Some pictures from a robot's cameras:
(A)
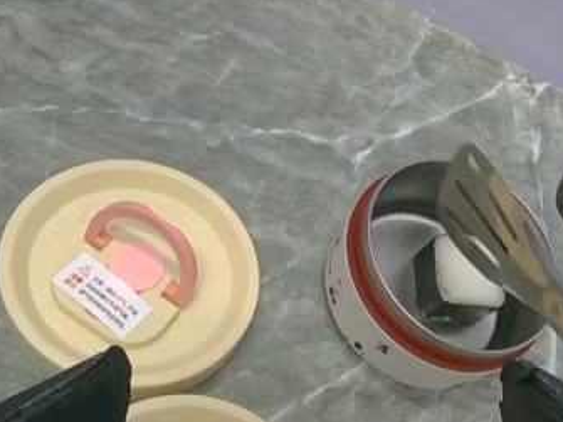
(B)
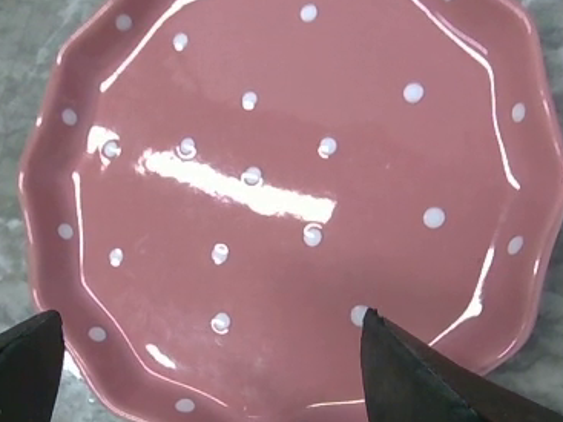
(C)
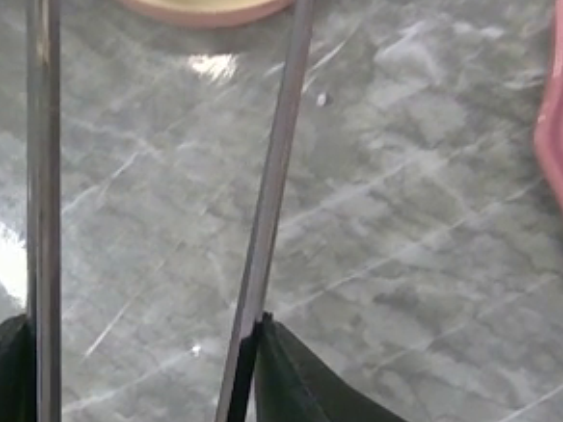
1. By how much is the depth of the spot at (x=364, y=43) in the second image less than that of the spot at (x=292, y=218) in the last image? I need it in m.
0.067 m
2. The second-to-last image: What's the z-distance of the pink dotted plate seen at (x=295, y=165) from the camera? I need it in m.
0.222 m
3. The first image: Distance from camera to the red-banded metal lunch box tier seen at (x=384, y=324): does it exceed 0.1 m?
yes
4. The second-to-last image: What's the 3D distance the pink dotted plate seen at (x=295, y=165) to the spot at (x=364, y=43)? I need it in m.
0.049 m
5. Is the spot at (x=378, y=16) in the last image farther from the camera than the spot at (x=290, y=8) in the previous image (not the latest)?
yes
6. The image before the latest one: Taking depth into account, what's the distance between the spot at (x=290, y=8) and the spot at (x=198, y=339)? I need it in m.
0.128 m
